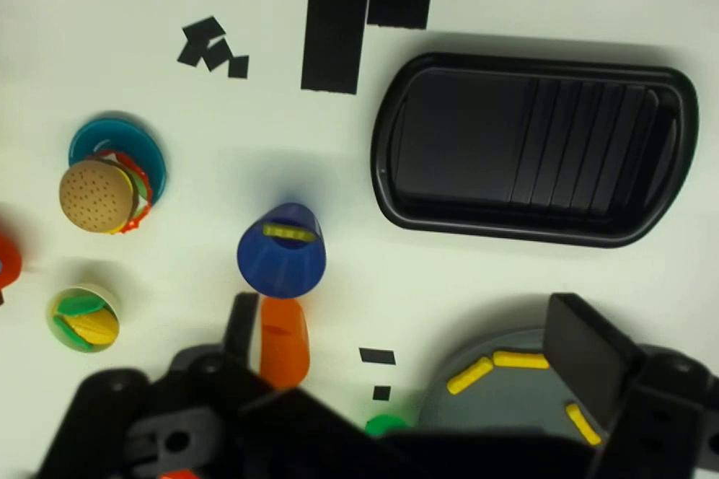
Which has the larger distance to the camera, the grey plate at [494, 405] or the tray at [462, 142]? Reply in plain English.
Checking the grey plate at [494, 405] against the tray at [462, 142], the farther from the camera turns out to be the grey plate.
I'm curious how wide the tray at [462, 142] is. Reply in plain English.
The width across the tray at [462, 142] works out to 15.2 cm.
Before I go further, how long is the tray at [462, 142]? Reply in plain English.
The object referred to as the tray at [462, 142] is roughly 26.0 cm long.
